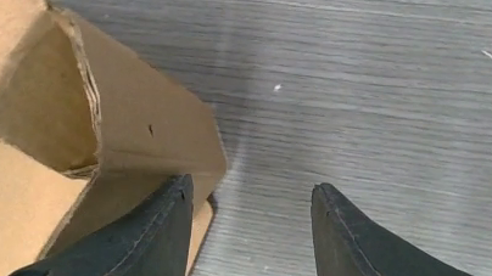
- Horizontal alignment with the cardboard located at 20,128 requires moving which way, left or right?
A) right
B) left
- B
